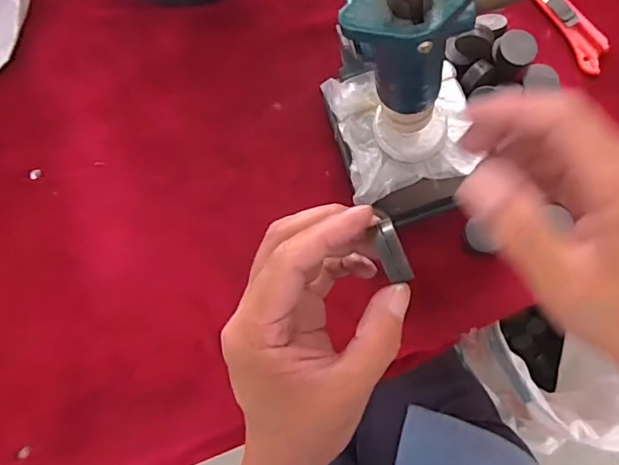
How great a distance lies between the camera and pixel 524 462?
0.48 metres

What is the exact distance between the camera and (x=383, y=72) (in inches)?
11.31

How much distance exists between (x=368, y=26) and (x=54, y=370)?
382mm

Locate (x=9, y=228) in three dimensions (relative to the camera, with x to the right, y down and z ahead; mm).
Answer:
(-256, -9, 487)

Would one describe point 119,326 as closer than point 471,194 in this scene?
No

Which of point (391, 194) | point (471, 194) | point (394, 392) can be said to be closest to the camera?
point (471, 194)

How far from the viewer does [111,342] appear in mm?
459

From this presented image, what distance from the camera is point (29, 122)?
50.8 cm

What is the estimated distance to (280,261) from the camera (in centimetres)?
24.8

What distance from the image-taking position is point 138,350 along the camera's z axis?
0.46 metres

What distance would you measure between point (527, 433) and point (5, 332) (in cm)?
64.3

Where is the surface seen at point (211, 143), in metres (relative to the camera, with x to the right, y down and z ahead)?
(-0.088, -0.086, 0.481)

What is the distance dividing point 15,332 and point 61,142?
168mm

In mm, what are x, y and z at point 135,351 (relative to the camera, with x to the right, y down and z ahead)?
(-137, 93, 456)

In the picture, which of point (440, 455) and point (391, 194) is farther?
point (440, 455)

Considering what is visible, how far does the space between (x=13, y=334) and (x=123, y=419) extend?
0.12 m

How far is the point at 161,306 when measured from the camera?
457mm

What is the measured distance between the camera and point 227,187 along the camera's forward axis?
1.538ft

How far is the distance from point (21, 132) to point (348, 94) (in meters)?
0.31

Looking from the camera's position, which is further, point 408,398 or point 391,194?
point 408,398

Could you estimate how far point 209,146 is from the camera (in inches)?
18.92

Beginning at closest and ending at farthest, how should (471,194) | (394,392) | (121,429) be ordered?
(471,194) < (121,429) < (394,392)
